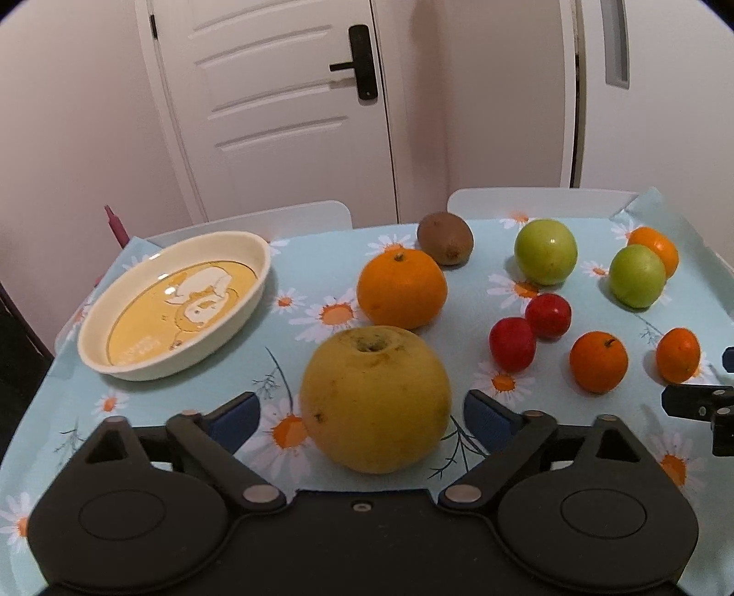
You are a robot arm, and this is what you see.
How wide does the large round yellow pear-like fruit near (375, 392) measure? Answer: approx. 6.8 cm
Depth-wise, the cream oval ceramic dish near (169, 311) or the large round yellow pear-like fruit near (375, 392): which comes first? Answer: the large round yellow pear-like fruit
